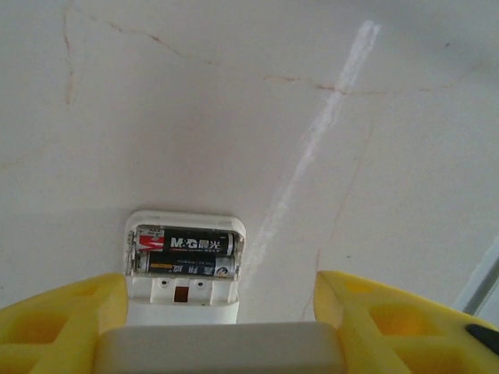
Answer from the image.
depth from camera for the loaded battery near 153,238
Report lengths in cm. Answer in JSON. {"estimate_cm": 14.6}
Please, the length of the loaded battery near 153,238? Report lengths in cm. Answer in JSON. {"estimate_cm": 4.1}
